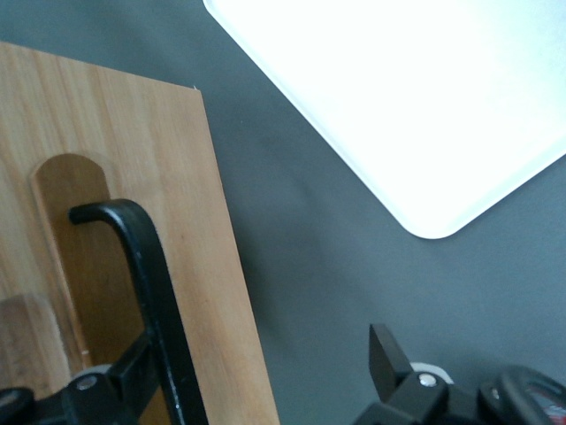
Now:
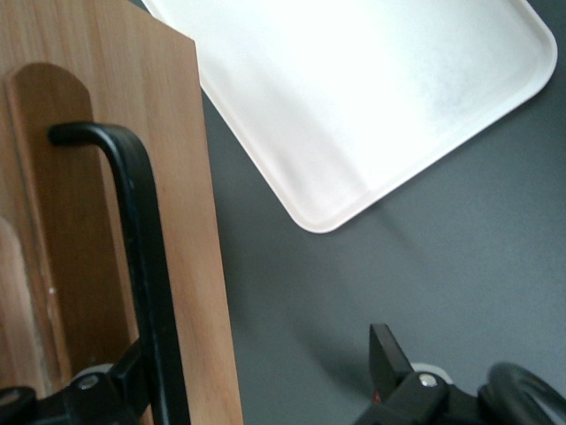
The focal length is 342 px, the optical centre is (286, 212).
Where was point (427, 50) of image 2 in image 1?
[550, 20]
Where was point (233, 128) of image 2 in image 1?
[323, 137]
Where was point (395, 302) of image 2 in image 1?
[528, 306]
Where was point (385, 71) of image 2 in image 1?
[496, 52]
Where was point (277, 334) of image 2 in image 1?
hidden
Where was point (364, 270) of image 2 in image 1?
[487, 273]
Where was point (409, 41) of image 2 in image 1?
[526, 13]
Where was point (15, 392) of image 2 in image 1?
on the gripper
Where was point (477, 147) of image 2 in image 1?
out of view
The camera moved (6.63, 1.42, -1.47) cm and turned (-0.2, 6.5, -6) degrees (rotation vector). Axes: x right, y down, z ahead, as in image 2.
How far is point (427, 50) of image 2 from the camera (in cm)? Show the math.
In image 1: (550, 20)
Lens distortion: small
With the camera's turn undone = (550, 20) rotated by (0.2, -6.5, 6) degrees = (510, 58)
Disparity in x = 510 - 427 = 83 px
Pixels from centre = 510 - 286 = 224 px
Depth = (focal length * move right - pixels from centre * move ahead) / disparity = (342 * 6.63 - 224 * (-1.47)) / 83 = (2267.46 - (-329.28)) / 83 = 2596.74 / 83 = 31.3 cm
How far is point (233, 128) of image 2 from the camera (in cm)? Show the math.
In image 1: (323, 137)
Lens distortion: small
With the camera's turn undone = (323, 137) rotated by (0.2, -6.5, 6) degrees = (292, 139)
Disparity in x = 292 - 233 = 59 px
Pixels from centre = 292 - 286 = 6 px
Depth = (focal length * move right - pixels from centre * move ahead) / disparity = (342 * 6.63 - 6 * (-1.47)) / 59 = (2267.46 - (-8.82)) / 59 = 2276.28 / 59 = 38.6 cm
